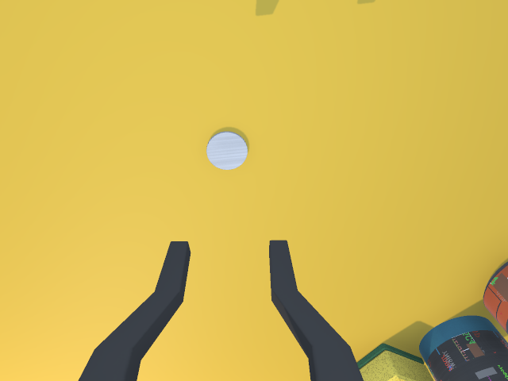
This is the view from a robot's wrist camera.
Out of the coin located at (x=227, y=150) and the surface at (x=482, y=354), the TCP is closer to the coin located at (x=227, y=150).
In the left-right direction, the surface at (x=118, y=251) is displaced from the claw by 8.1 cm to the left.
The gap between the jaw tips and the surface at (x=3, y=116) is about 13.8 cm.
